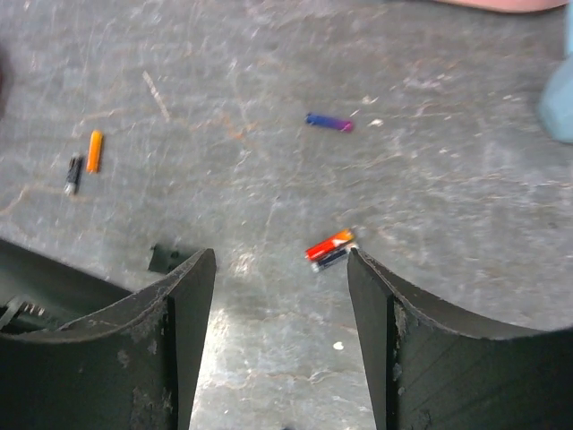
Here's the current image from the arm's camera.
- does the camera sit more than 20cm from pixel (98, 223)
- yes
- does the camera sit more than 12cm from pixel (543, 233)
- yes
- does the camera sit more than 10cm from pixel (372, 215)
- yes
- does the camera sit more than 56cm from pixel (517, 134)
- no
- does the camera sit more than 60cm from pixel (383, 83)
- no
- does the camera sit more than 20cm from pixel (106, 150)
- yes
